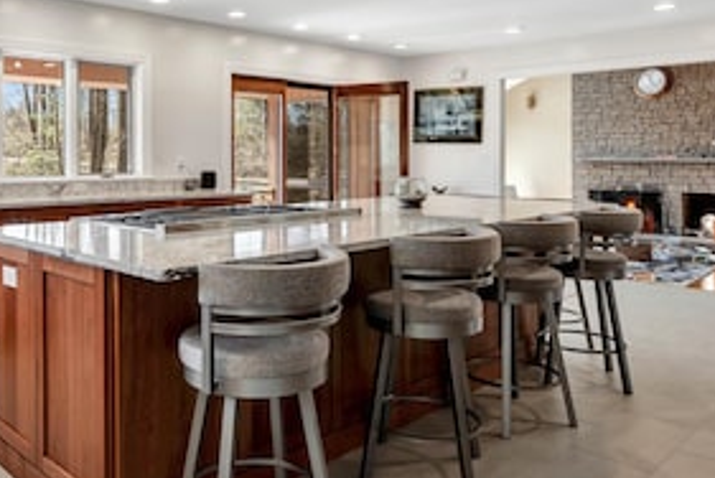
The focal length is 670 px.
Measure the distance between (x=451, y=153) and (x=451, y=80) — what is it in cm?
87

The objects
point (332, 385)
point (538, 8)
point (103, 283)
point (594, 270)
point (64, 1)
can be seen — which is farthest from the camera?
point (538, 8)

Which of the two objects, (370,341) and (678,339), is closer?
(370,341)

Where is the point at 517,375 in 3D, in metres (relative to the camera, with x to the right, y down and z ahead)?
(0.81, 0.70, 4.04)

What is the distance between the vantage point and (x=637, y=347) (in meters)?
4.81

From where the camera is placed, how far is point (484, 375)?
3.93 metres

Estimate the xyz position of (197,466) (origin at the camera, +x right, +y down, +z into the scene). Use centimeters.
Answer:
(-55, 74, 229)

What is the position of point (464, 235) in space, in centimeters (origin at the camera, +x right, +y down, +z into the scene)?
(37, -3, 270)

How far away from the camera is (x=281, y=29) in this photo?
6.39m

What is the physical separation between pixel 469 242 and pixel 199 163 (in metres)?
3.98

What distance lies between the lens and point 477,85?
7.98 metres

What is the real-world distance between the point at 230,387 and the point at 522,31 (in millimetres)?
5973

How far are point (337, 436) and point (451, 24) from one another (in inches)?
184

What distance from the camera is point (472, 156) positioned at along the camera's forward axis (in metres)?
8.09

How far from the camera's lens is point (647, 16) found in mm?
6357

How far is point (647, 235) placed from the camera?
10134 millimetres

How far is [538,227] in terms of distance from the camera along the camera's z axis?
3202mm

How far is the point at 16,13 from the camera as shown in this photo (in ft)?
14.6

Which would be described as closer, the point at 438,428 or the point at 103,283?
the point at 103,283

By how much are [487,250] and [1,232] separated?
1818 millimetres

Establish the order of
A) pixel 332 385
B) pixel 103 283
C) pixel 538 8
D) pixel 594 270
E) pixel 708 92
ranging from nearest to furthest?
pixel 103 283
pixel 332 385
pixel 594 270
pixel 538 8
pixel 708 92

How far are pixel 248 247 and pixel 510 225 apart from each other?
1415mm

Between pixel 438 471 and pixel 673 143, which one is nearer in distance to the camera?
pixel 438 471
